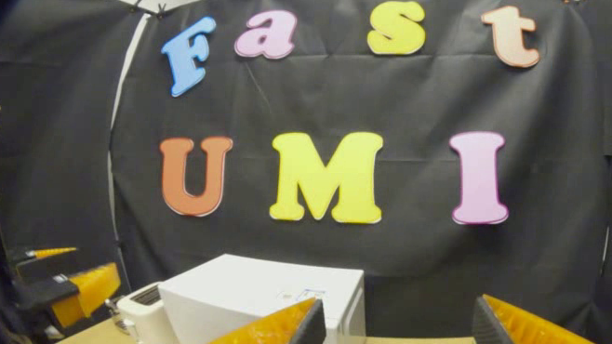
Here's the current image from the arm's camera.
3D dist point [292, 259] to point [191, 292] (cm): 44
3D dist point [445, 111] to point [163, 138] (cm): 106
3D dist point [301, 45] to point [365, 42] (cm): 23
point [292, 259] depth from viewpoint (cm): 96
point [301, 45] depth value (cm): 99
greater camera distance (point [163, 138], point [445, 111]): point [163, 138]
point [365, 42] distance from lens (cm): 93
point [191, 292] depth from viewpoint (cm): 58
